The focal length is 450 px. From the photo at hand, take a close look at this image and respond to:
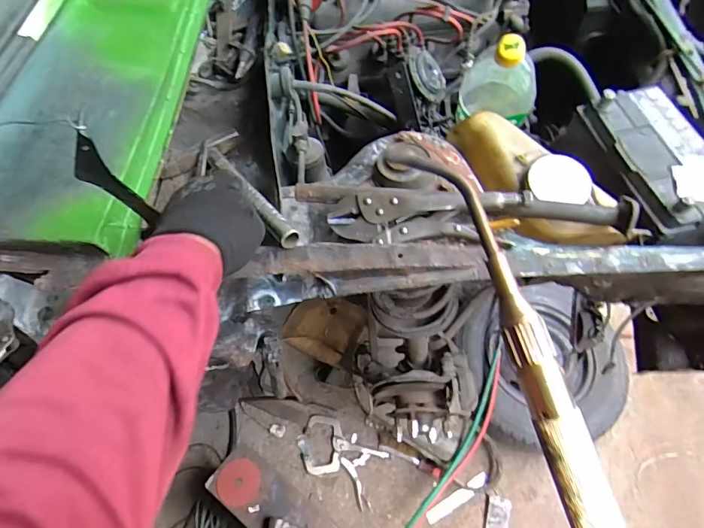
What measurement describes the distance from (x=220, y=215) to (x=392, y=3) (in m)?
0.712

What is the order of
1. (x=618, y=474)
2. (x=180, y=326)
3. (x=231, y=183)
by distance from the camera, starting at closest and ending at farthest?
(x=180, y=326) < (x=231, y=183) < (x=618, y=474)

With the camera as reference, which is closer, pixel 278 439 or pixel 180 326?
pixel 180 326

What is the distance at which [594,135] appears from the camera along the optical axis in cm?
64.0

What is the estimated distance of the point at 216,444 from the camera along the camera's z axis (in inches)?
52.35

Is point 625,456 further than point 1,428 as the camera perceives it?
Yes

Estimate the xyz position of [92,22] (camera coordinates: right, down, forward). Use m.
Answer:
(-0.310, -0.288, 0.541)

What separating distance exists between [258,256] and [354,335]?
948mm

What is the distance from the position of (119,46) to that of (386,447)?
121.6 cm

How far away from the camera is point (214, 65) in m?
0.674

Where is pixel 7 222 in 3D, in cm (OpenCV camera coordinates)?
(-33.7, -4.1, 44.3)

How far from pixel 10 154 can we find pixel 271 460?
3.643ft

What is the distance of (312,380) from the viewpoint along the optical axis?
1435mm

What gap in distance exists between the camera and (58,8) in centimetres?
53.6

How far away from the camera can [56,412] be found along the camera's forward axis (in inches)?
8.76

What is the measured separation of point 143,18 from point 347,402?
1.147 m

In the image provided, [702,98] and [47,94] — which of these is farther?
[702,98]

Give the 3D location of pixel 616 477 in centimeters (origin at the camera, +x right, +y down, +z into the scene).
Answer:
(83.0, 67.1, 142.2)

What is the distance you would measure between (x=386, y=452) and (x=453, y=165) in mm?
1051

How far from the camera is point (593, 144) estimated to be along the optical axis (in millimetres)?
646

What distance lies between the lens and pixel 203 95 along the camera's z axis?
0.668 meters

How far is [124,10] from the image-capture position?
0.561 meters

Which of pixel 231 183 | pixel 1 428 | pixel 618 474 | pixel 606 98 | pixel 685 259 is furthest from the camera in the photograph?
pixel 618 474
